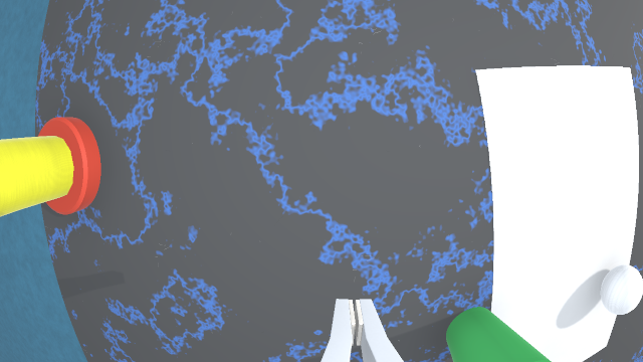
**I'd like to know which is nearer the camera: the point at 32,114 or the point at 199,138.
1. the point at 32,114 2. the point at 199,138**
2

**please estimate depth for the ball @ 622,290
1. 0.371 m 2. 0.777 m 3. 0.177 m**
3

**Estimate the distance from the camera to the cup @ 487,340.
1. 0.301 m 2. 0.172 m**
2

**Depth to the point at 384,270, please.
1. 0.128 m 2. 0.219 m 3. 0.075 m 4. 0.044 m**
2

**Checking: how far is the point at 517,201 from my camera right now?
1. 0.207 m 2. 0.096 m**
1

